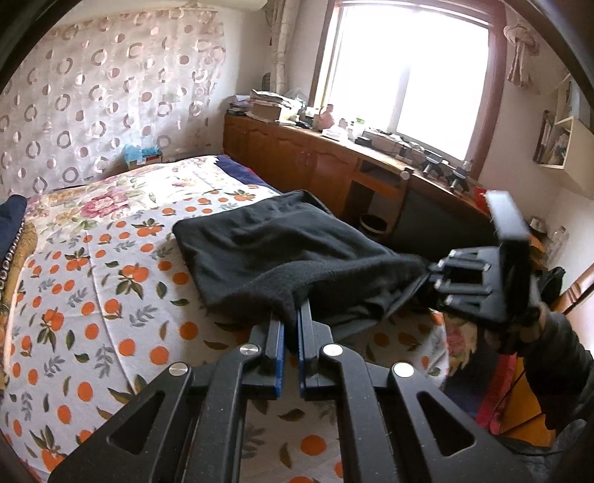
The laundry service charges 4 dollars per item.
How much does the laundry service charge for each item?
It charges 4 dollars per item.
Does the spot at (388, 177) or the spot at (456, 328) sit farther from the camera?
The spot at (388, 177)
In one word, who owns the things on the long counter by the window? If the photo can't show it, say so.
Unknown
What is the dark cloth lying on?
The patterned bedspread
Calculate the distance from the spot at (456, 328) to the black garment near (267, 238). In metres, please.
0.63 m
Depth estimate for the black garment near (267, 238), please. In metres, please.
0.30 m
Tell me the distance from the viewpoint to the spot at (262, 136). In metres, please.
1.70 m
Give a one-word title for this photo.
Bedroom
